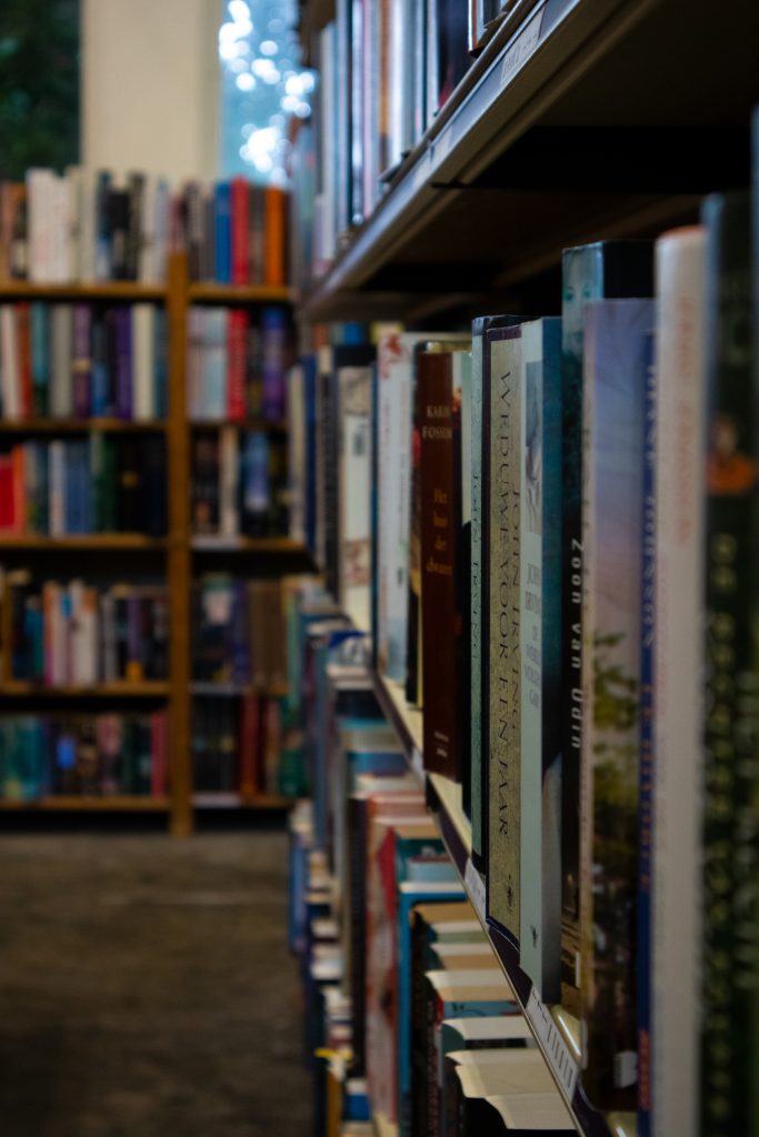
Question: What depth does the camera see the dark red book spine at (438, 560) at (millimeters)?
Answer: Estimated at 881 mm.

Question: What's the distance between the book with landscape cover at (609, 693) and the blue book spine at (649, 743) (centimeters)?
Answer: I get 2.0 cm.

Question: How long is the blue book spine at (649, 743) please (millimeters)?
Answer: Maybe 218 mm.

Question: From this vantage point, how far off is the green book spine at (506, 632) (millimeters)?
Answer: It's roughly 700 mm from the lens.

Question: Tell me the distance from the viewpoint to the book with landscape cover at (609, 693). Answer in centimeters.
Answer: Close to 57.1 cm.

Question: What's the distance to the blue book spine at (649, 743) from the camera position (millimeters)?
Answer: Looks like 559 mm.

